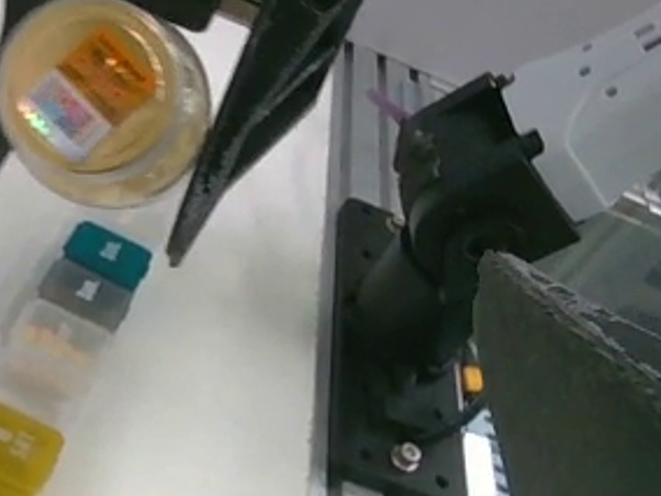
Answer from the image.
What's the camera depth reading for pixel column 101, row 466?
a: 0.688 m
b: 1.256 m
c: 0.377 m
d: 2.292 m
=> c
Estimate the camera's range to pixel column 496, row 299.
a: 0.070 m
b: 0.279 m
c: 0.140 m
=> c
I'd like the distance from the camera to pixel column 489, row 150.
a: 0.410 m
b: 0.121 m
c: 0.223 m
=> a
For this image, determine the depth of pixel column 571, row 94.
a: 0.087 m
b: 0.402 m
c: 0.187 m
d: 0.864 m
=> b
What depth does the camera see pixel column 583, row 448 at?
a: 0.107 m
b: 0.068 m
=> a
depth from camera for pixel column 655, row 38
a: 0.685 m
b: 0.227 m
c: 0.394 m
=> c
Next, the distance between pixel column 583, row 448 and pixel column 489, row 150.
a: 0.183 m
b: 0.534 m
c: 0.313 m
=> c
